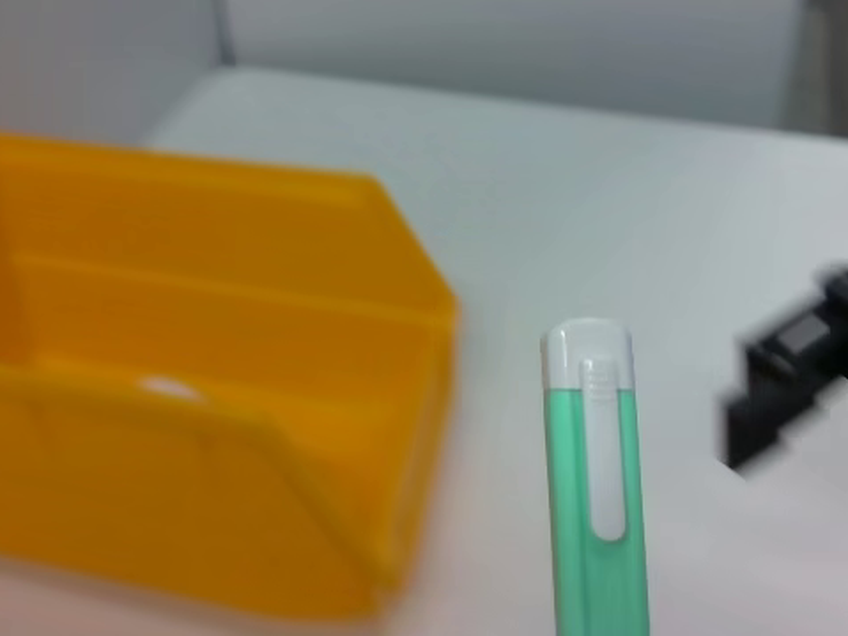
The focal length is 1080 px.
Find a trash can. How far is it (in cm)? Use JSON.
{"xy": [137, 459], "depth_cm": 36.9}
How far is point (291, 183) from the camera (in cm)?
45.4
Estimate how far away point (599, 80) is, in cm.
77.0
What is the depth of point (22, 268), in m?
0.509
